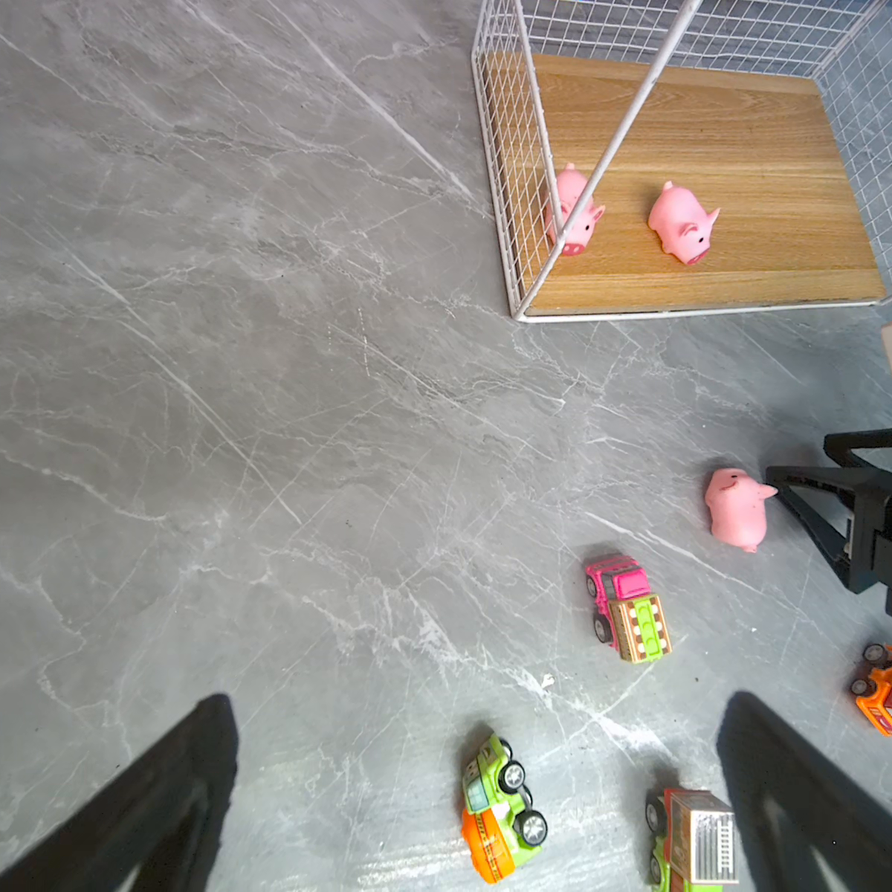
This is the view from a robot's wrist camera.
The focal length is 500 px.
Are the gripper fingertips closer than 0.3 meters to the pink truck? Answer yes or no. Yes.
Please report the distance between the fingertips and the green car located at <502, 825>. Approx. 0.183 meters.
